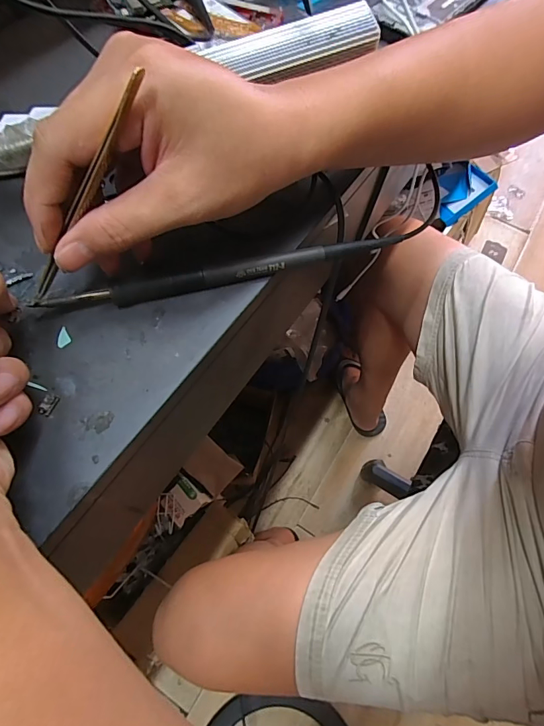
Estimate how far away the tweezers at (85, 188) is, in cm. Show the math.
Edges: (142, 68), (41, 307)
Actual span across the line of sight: about 12.2 cm
Span in pixels = sqrt((142 - 41)^2 + (307 - 68)^2) = 259 px
Focal length: about 400 px
Distance from the camera = focal length * actual span / span in pixels = 400 * 12.2 / 259 = 18.8 cm
